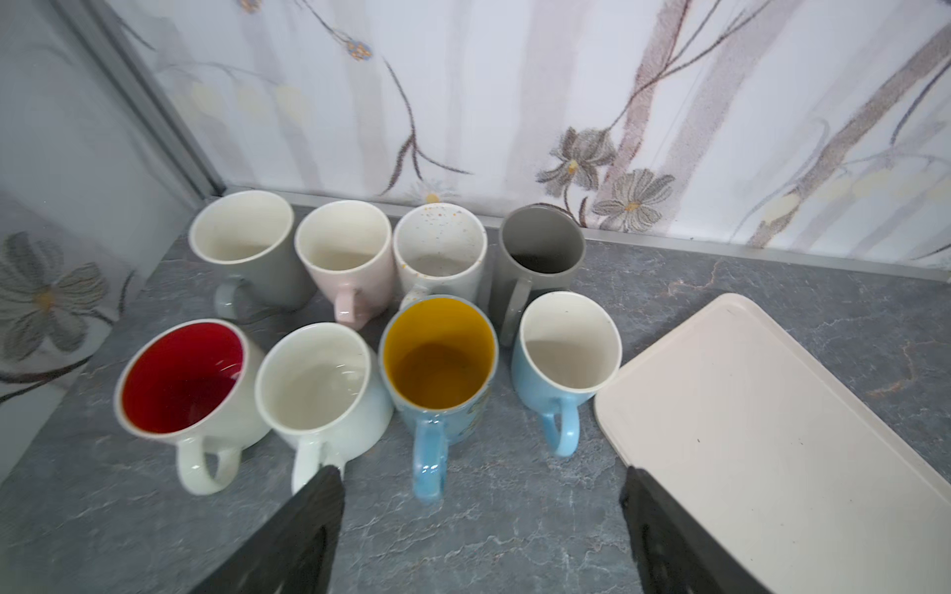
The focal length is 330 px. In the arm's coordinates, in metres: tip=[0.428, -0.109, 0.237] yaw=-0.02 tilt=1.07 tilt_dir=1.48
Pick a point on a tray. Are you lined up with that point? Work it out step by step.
Tray: pixel (771, 436)
Going straight down, the gripper lands at: (449, 515)
Error right in the image ≈ 0.326 m
Error up in the image ≈ 0.063 m
Image right, in the arm's axes = (cos(yaw), sin(yaw)) = (cos(-0.02), sin(-0.02)) = (1.000, -0.020)
Image up, in the arm's axes = (-sin(yaw), cos(yaw)) = (0.020, 1.000)
Move = error right × image right + error up × image up = 0.326 × (1.000, -0.020) + 0.063 × (0.020, 1.000) = (0.327, 0.056) m
Goal = tip + move = (0.428, -0.109) + (0.327, 0.056) = (0.755, -0.053) m
Distance to move = √(0.327² + 0.056²) = 0.332 m
Lined up (within 0.02 m)? 0.332 ≥ 0.02, so no
